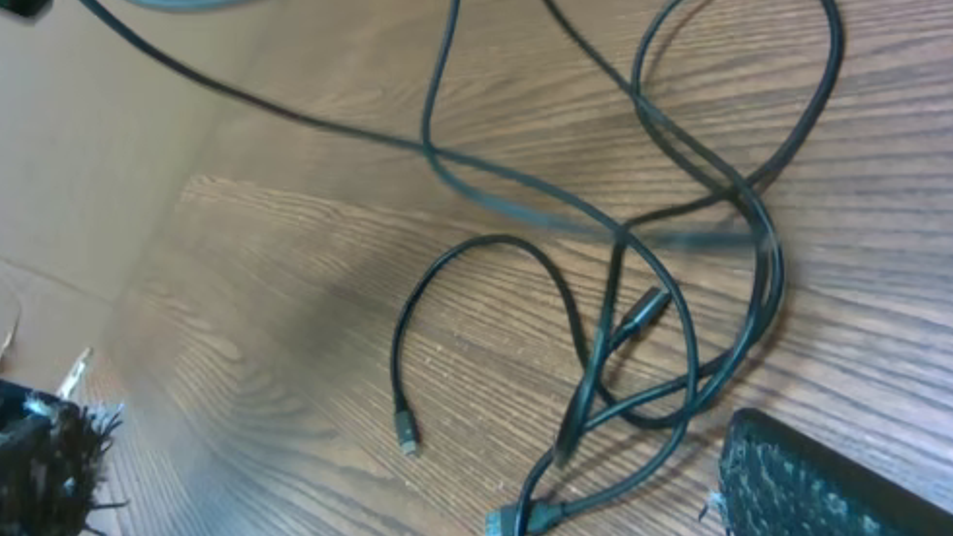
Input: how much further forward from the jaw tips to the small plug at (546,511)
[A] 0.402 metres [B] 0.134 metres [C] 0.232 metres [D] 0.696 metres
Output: [B]
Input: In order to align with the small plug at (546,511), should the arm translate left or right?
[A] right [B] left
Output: [A]
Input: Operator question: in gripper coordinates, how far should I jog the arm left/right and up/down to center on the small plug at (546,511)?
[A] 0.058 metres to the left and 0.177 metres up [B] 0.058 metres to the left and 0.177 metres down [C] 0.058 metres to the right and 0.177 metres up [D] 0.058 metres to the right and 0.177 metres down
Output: [D]
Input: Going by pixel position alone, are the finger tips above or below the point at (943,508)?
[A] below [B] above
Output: [B]
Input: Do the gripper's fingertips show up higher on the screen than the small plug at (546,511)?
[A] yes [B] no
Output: [A]
